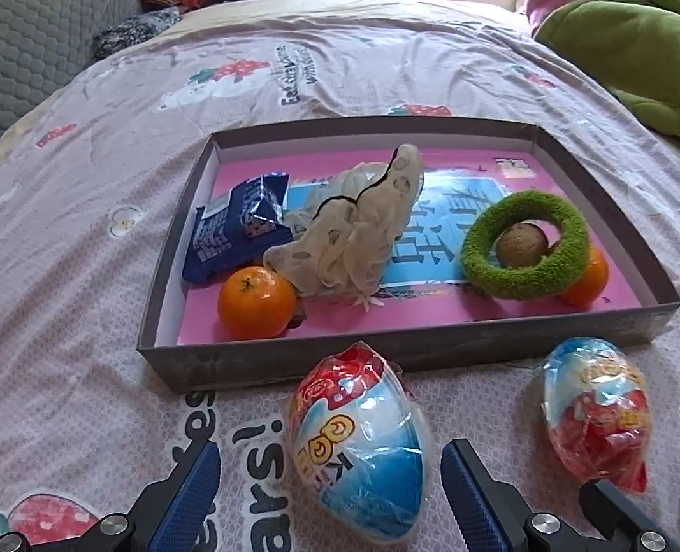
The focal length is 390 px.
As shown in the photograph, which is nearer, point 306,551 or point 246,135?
point 306,551

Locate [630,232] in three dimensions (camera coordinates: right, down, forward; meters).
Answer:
(0.202, -0.040, 0.221)

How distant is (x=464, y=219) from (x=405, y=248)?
2.20 inches

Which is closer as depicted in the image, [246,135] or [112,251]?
[112,251]

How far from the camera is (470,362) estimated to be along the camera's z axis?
18.0 cm

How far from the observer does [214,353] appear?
0.16 m

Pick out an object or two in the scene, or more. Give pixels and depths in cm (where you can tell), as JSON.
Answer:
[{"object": "blue-and-red wrapped toy egg", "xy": [360, 447], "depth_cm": 10.7}, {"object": "blue snack packet", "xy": [239, 224], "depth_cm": 21.1}, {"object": "red egg", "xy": [599, 418], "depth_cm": 11.3}, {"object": "green ring", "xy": [526, 253]}, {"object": "beige cloth", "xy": [360, 230], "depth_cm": 19.2}, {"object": "shallow pink-lined tray", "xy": [405, 354], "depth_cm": 17.2}]

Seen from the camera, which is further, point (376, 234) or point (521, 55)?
point (521, 55)

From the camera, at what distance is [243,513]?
0.443ft

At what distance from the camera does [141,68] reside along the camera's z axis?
58.4 cm

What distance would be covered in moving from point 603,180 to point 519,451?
309mm

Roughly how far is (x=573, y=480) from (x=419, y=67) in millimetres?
533

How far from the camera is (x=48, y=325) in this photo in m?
0.21

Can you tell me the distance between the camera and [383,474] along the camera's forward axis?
0.339 feet

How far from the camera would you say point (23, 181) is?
0.35 metres

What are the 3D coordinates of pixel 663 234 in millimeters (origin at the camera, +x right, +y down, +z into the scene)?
(286, -52, 263)

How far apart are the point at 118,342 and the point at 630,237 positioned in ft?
1.10

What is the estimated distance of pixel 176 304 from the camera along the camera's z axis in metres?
0.20
